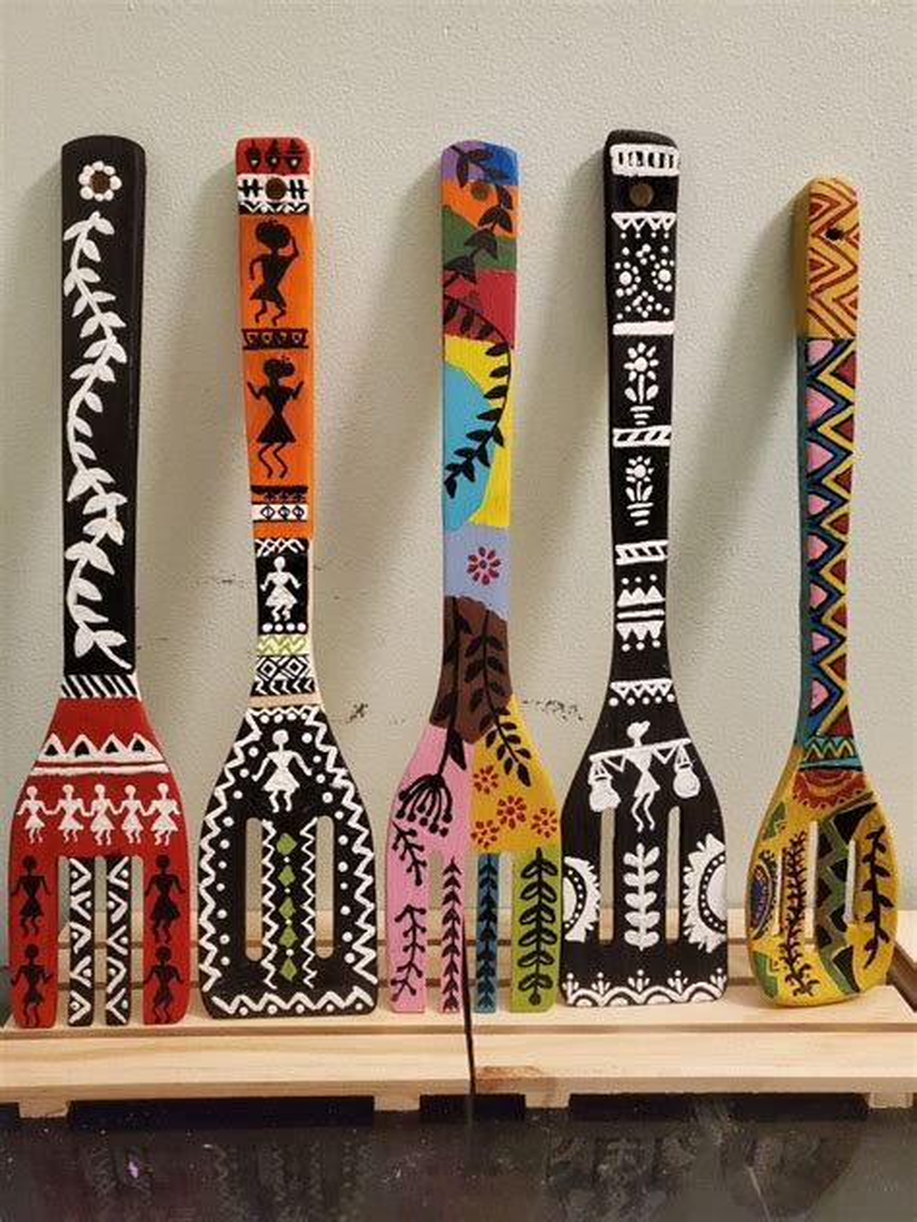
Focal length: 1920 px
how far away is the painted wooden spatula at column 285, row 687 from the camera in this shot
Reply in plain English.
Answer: Its depth is about 25.5 inches.
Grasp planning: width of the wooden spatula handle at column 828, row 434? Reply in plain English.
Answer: Looks like 0.7 inches.
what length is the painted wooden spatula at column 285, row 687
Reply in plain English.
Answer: around 11.6 inches
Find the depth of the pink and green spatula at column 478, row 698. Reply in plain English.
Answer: I'd say 25.5 inches.
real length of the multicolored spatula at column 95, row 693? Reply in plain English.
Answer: I'd put the multicolored spatula at column 95, row 693 at 11.7 inches.
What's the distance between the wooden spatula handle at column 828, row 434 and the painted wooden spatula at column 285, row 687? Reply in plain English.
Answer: Approximately 8.0 inches.
